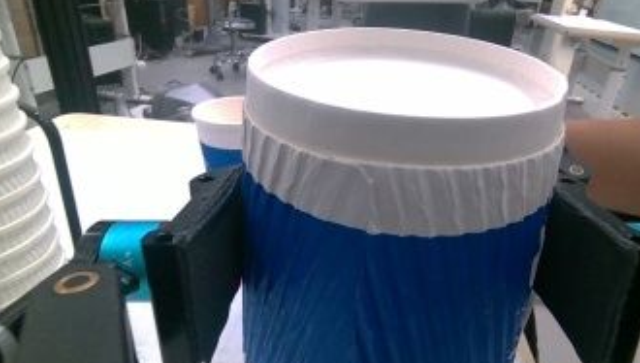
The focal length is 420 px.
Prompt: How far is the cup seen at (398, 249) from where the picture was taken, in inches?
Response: roughly 2.6 inches

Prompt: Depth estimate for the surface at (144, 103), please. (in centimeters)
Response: roughly 248.1 centimeters

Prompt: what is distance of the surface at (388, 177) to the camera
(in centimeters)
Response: roughly 6.3 centimeters

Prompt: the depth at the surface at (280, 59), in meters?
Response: roughly 0.088 meters

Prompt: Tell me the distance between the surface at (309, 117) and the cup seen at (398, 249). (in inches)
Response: roughly 1.0 inches

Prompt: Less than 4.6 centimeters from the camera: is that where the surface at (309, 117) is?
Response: no

